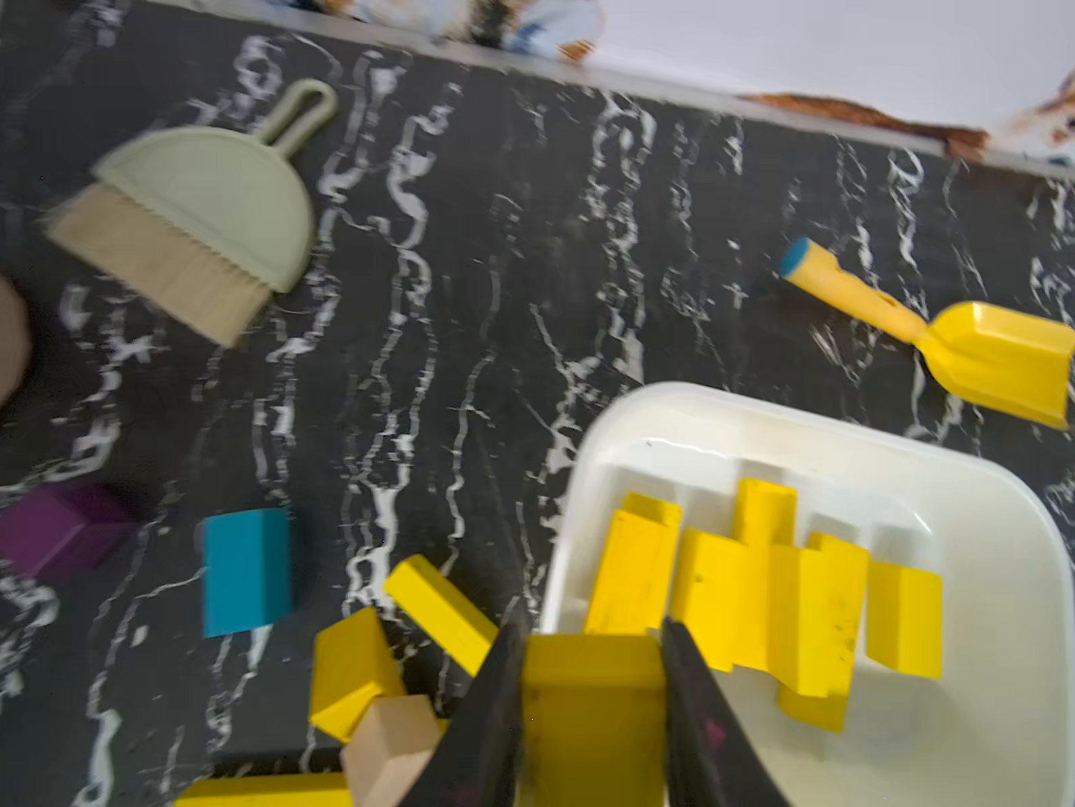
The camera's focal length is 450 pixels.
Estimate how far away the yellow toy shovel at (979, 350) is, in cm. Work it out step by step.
Physical size ~ 17.0 cm
Opposite edges: (815, 297), (1069, 380)
Apparent size = sqrt((1069 - 815)**2 + (380 - 297)**2) = 267 px
Depth = focal length * physical size / apparent size = 450 * 17.0 / 267 = 28.7 cm
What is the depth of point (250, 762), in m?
0.214
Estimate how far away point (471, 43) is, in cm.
32.7
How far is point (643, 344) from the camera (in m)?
0.280
